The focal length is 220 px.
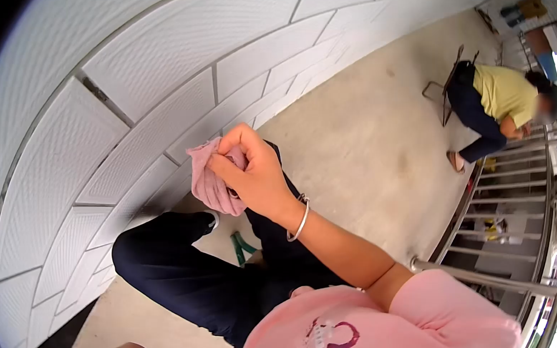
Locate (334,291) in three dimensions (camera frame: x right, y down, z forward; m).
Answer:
(0.098, 0.212, 0.348)

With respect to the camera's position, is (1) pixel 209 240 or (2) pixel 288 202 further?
(1) pixel 209 240

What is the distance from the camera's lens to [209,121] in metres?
0.446

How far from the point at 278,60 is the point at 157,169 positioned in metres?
0.345

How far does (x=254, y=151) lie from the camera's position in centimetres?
24.2

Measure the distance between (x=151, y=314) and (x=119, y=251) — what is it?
544 mm

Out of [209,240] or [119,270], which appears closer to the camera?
[119,270]

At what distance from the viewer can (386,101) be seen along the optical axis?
3.585ft

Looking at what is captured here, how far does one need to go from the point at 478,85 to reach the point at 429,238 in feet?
3.201

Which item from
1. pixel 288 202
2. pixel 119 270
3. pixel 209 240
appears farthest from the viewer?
pixel 209 240

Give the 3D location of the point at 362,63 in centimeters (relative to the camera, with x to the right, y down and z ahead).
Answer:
(45.5, -65.3, 109.3)

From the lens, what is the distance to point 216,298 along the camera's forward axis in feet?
1.310

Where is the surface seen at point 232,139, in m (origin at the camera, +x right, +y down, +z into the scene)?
(-0.053, -0.039, 0.246)

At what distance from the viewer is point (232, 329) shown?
40.3cm

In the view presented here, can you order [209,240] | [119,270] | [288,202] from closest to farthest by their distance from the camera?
1. [288,202]
2. [119,270]
3. [209,240]

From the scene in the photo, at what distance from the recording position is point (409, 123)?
3.704 feet

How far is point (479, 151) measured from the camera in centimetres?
96.7

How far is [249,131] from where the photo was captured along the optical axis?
24.2 centimetres

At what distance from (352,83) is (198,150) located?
1059 millimetres

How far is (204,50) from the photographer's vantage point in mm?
232

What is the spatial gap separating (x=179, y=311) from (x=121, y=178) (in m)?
0.299

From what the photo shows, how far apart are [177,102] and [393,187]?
1.054 metres
